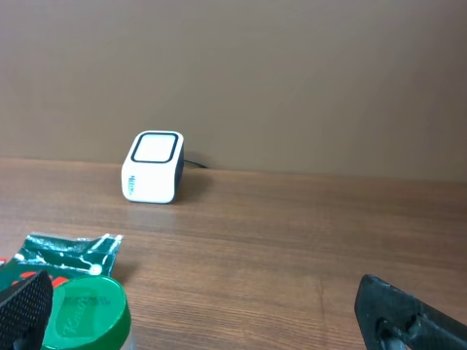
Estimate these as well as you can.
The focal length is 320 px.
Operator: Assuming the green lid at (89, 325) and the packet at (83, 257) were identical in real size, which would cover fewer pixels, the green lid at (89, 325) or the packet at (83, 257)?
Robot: the packet
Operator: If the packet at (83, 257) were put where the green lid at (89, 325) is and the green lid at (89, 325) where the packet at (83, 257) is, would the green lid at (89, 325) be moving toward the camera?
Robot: no
